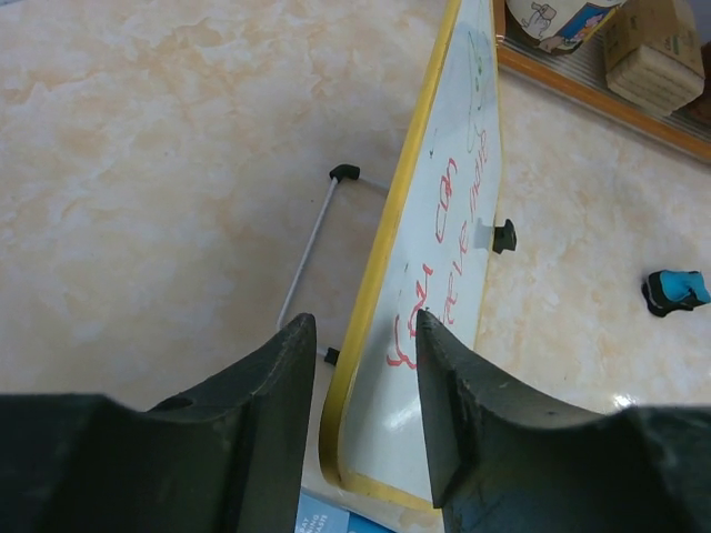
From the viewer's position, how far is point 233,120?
0.343 meters

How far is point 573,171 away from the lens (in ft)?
1.554

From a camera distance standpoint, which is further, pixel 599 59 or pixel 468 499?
pixel 599 59

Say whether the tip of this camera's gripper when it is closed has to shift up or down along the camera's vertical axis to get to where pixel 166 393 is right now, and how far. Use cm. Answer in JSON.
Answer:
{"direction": "down", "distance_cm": 5.8}

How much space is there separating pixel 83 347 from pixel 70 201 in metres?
0.096

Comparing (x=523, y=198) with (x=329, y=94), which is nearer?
(x=329, y=94)

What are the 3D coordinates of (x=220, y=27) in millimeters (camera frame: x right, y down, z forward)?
(-121, -206, 370)

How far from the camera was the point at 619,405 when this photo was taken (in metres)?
0.386

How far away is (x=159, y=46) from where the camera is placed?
1.122 ft

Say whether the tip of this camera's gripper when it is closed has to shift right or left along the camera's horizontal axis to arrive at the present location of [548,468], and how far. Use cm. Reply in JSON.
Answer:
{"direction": "right", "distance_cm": 1.9}

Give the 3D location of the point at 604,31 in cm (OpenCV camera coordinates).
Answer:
(30.6, -29.6, 53.9)

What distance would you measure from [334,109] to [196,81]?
0.116 m

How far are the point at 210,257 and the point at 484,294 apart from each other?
0.714 feet

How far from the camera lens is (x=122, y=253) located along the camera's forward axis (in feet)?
0.920

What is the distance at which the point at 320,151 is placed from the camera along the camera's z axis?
36.2 cm

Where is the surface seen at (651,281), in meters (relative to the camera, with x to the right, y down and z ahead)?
(0.299, 0.015, 0.442)

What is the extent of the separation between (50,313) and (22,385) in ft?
0.137

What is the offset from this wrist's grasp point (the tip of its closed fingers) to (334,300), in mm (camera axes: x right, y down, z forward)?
(-20, 5, 172)

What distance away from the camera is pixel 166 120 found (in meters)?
0.323

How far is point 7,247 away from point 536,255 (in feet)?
1.340

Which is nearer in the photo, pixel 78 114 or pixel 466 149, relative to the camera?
pixel 466 149

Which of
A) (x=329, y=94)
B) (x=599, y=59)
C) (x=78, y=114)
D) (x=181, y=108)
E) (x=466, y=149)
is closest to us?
(x=466, y=149)

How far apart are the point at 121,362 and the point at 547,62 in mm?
520

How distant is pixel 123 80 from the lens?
32.1 centimetres

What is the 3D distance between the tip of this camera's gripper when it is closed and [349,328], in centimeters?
1.9

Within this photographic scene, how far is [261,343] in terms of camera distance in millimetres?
293

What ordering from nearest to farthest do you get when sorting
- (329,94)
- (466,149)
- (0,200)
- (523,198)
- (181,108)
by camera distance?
1. (466,149)
2. (0,200)
3. (181,108)
4. (329,94)
5. (523,198)
